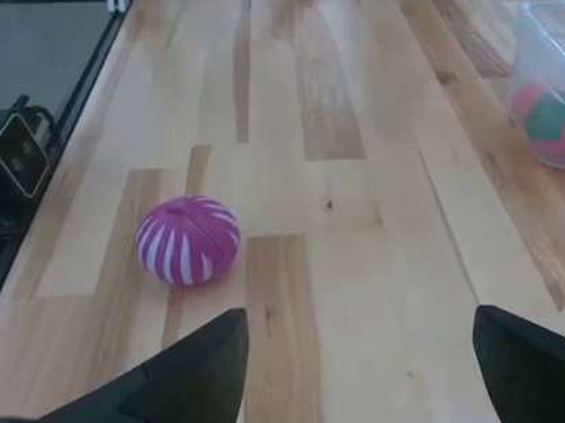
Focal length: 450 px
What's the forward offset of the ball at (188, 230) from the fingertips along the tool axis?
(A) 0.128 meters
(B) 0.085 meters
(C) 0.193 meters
A

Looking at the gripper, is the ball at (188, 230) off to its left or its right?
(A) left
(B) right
A

